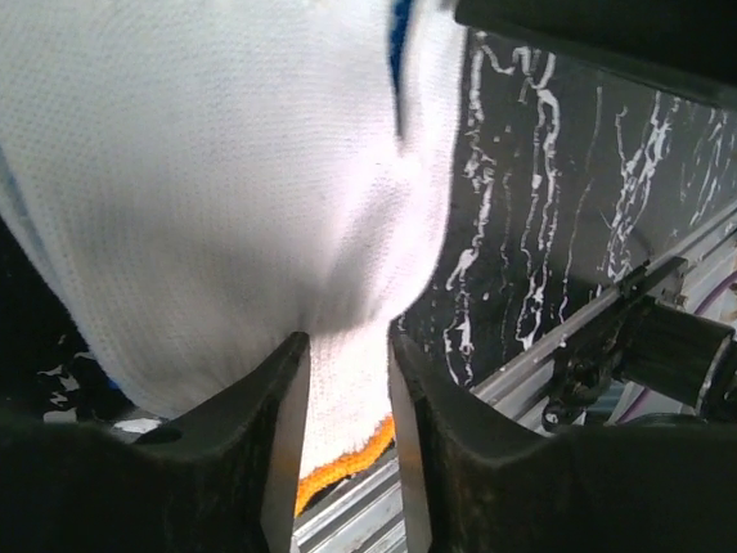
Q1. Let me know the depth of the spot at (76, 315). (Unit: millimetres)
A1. 99 mm

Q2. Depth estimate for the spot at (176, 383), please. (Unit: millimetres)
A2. 116 mm

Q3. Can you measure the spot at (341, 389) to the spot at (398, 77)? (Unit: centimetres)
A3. 9.5 cm

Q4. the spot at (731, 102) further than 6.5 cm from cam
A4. Yes

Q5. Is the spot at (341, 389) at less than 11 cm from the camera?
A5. No

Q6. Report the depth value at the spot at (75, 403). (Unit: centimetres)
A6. 12.4 cm

